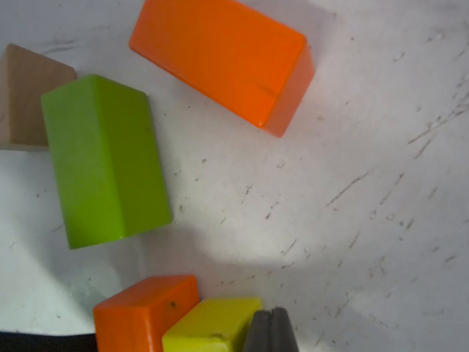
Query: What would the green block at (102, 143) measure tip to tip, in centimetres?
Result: 6
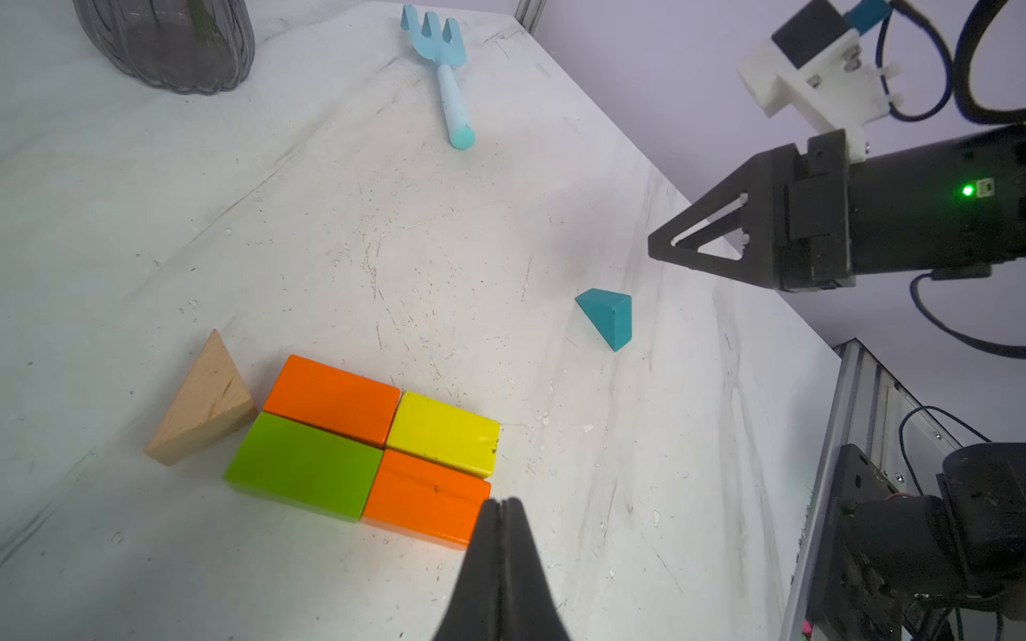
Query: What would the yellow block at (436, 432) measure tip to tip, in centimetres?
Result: 6
